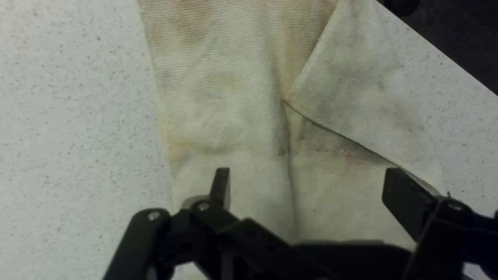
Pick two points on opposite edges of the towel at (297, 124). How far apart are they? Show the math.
Real size: about 22.6 cm
Edges: (160, 124), (421, 124)
Size in the image = 421 - 160 = 261 px
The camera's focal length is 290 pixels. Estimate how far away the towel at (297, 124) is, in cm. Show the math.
Depth = focal length * real size / size in the image = 290 * 22.6 / 261 = 25.1 cm
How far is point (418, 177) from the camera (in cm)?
26.1
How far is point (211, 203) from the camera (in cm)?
11.7
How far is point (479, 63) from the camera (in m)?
1.077
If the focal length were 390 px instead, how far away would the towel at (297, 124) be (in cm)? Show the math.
Depth = focal length * real size / size in the image = 390 * 22.6 / 261 = 33.8 cm
